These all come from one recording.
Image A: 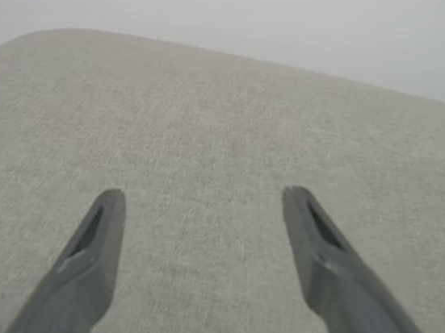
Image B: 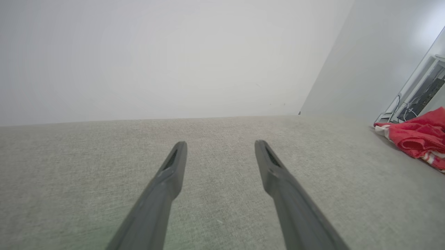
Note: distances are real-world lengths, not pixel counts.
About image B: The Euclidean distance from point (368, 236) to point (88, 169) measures 26 cm.
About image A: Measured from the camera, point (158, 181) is 25 cm away.
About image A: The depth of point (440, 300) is 21 cm.
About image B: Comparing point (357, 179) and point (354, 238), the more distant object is point (357, 179).
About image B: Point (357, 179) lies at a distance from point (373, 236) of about 8 cm.
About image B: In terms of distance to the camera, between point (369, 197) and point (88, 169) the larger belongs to point (369, 197).
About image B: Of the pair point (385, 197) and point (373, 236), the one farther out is point (385, 197).
